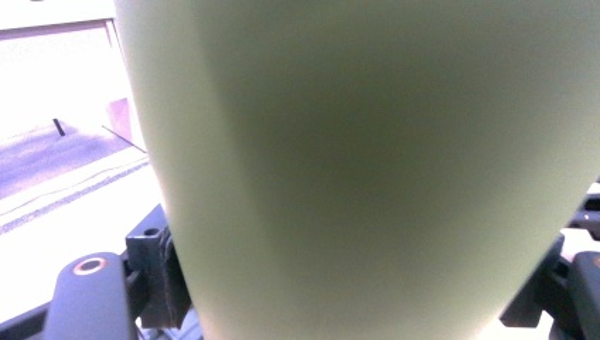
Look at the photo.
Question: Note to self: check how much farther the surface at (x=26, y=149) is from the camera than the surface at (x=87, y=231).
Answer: The gap is 1.43 meters.

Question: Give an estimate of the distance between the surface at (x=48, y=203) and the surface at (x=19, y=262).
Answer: Estimated: 1.40 meters.

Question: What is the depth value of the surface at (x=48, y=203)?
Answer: 1.41 meters.

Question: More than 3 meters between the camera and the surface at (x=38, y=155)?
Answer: nope

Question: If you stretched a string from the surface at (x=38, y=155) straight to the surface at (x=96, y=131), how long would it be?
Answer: It comes to 0.34 meters.

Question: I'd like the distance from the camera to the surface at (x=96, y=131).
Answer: Its depth is about 1.97 meters.

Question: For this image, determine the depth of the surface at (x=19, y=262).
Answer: About 0.31 meters.

